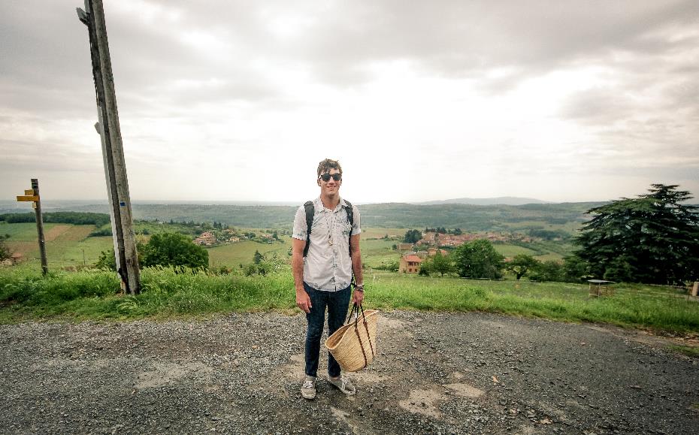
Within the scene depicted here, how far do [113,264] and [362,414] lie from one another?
50.7 feet

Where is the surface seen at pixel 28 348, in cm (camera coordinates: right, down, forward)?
(-469, 192, 447)

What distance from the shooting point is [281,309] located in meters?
6.29

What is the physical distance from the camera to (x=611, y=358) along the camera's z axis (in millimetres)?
4777

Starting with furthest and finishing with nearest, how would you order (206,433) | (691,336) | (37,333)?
(691,336)
(37,333)
(206,433)

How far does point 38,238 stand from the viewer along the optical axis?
25.6 ft

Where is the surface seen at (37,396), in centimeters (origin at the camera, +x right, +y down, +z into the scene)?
(-340, 195, 334)

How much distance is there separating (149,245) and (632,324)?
26121mm

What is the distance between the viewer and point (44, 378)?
3711mm

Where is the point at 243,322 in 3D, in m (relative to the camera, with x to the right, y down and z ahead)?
(-1.92, 1.92, 5.57)

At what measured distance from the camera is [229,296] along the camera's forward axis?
6.67 metres

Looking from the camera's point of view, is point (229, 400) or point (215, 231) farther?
point (215, 231)

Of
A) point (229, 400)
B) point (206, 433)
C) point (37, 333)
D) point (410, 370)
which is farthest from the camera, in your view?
point (37, 333)

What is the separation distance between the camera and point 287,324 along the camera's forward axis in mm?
5559

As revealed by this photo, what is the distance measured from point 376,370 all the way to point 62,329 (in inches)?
209

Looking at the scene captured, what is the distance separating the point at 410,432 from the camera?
2.94 m

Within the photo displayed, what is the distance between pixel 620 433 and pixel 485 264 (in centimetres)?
4922

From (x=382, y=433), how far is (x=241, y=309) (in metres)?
4.11

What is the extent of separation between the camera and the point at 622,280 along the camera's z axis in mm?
34531

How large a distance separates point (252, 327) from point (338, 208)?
3.25 metres

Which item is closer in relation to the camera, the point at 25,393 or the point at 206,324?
the point at 25,393

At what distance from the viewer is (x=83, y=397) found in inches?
131
